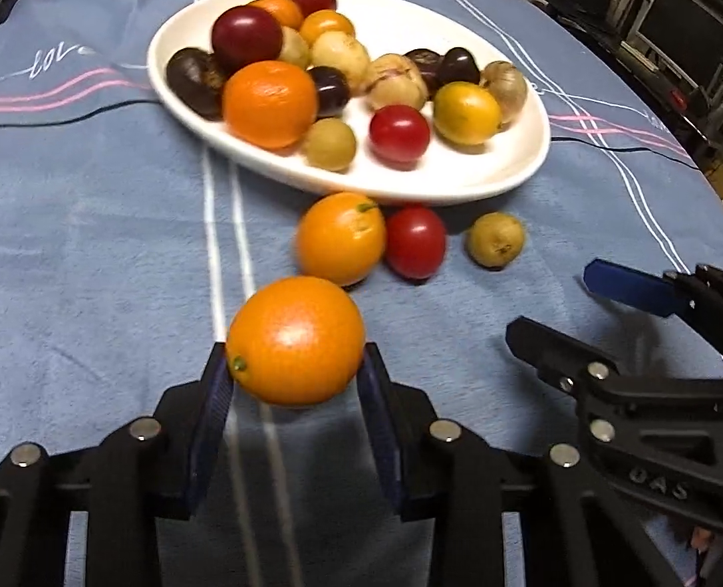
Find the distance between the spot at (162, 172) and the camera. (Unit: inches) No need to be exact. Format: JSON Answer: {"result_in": 7}
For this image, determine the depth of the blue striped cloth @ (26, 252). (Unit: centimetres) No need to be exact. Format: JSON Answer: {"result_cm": 14}
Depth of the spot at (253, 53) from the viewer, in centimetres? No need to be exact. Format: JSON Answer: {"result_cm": 17}
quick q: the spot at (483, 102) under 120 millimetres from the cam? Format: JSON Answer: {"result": false}
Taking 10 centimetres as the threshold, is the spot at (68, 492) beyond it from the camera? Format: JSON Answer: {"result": false}
